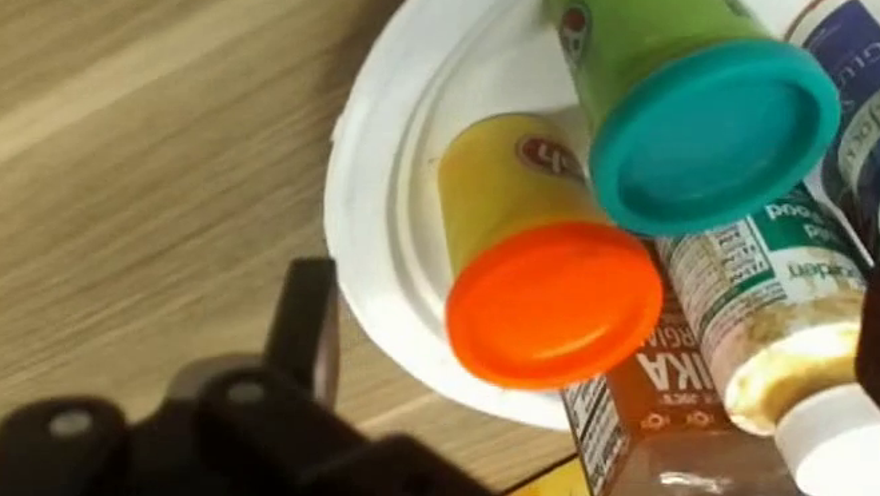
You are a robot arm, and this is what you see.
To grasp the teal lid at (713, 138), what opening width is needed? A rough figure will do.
5 cm

